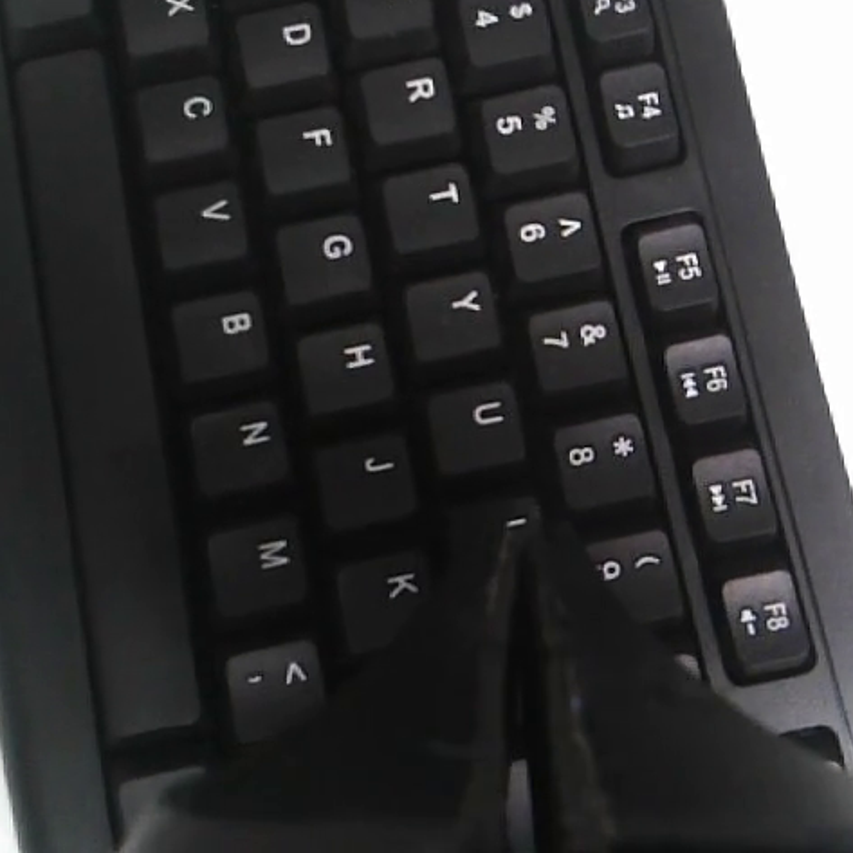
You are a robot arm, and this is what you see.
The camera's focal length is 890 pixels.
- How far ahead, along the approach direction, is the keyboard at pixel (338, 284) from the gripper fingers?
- 4.7 centimetres
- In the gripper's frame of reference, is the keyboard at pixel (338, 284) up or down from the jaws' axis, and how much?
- 3.7 centimetres up
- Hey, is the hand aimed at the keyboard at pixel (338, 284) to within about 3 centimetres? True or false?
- False
